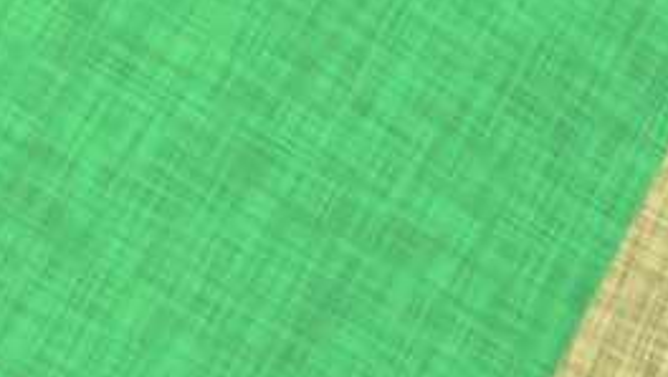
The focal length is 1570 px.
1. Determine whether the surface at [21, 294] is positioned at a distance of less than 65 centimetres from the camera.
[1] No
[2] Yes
2
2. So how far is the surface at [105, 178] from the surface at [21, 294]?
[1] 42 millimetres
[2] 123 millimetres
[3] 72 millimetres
1
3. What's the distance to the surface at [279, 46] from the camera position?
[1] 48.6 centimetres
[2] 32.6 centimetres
1
